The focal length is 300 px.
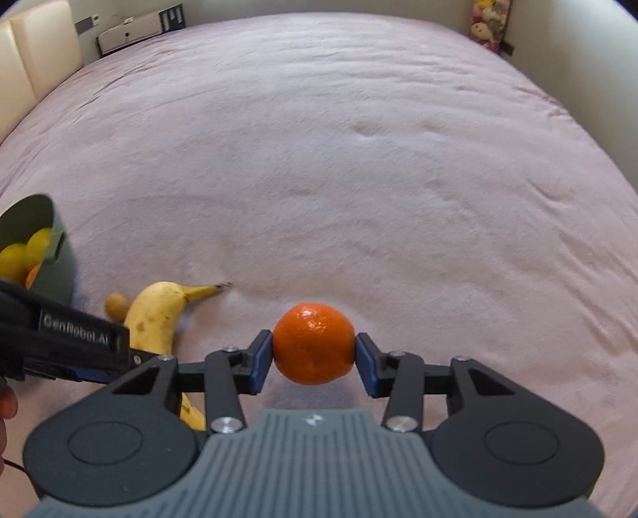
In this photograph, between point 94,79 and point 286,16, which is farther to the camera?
point 286,16

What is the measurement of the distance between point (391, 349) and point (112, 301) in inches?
9.47

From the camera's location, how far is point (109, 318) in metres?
0.230

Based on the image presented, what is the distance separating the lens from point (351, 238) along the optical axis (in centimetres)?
26.7

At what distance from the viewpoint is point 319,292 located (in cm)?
23.9

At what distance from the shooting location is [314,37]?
26.49 inches

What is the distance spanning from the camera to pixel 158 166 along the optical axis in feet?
1.138

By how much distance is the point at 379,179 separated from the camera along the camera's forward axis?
0.310 metres

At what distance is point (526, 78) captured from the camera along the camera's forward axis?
63.3cm

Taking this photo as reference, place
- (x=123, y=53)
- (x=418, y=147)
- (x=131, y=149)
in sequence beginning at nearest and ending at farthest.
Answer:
(x=418, y=147), (x=131, y=149), (x=123, y=53)

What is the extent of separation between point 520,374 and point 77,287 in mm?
436

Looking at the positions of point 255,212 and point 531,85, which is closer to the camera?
point 255,212

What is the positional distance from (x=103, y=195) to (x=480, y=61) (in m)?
1.013

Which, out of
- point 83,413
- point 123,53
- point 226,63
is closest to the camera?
point 83,413

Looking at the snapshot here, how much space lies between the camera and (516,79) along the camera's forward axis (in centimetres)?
60.6

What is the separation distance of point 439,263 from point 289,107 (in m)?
0.326

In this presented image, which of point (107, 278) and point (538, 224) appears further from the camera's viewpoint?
point (538, 224)

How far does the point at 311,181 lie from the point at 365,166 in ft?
0.218

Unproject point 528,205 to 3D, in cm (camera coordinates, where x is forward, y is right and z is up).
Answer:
(29.5, 26.2, 7.7)

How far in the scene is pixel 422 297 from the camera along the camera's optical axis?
233 mm

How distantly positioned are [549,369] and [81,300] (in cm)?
45.6

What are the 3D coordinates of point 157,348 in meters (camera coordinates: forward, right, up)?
(0.183, -0.111, -0.056)

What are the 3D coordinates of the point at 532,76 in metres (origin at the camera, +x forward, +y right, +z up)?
(1.254, 1.422, 1.259)
